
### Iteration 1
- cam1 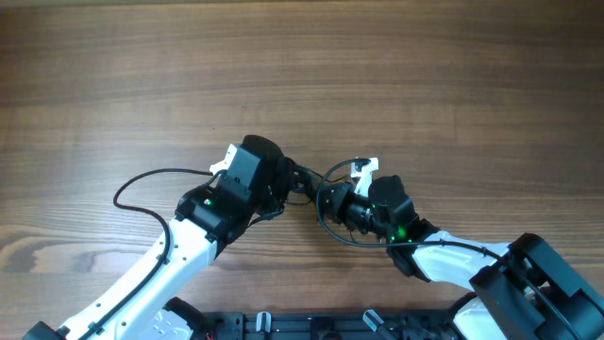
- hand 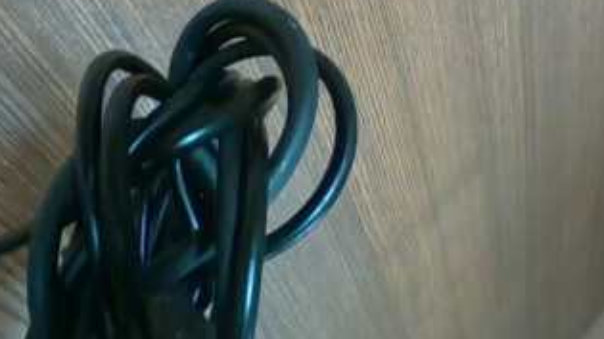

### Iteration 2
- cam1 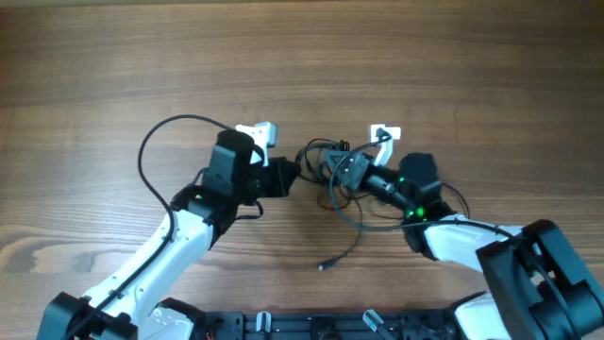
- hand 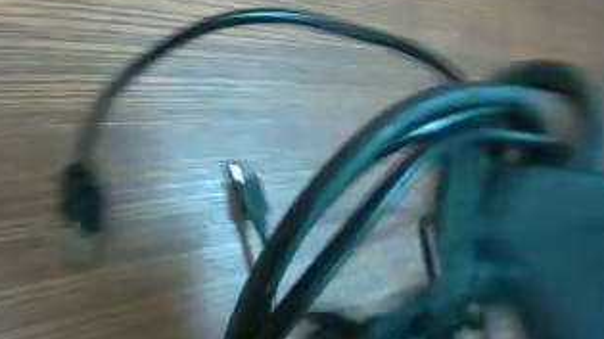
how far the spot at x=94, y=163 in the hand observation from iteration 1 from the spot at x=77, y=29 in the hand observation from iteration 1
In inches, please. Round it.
3
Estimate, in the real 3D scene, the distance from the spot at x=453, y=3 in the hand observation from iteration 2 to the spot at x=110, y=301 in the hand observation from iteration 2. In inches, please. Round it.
11

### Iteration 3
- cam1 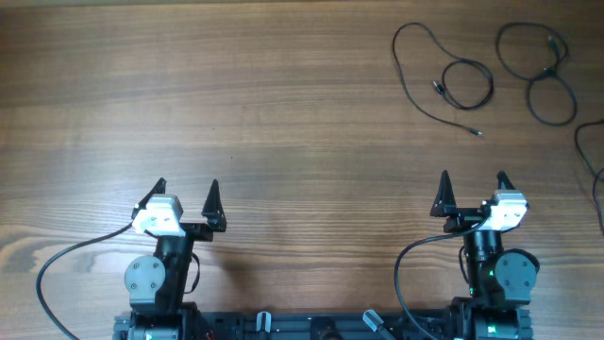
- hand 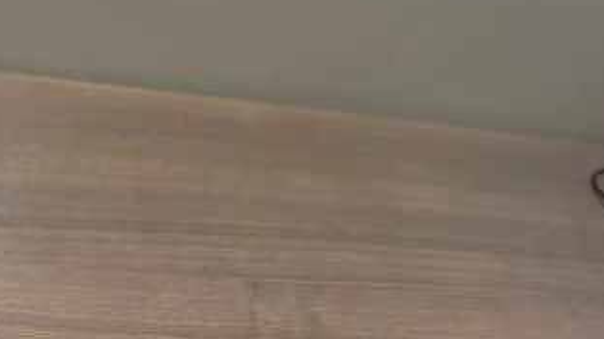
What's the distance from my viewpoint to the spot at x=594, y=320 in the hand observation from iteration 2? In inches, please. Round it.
5
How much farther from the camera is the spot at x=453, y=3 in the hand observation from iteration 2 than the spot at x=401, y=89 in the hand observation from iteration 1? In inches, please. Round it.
2
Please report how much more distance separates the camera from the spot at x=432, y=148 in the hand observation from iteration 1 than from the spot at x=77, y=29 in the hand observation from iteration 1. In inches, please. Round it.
7
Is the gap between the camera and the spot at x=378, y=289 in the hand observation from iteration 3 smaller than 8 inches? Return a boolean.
false
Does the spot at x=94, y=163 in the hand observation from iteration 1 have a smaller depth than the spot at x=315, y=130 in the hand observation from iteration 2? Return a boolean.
true
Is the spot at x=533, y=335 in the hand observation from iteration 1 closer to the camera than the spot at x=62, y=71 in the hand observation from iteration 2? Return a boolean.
false
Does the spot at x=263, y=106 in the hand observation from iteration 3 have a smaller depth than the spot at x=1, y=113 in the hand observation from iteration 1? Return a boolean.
false
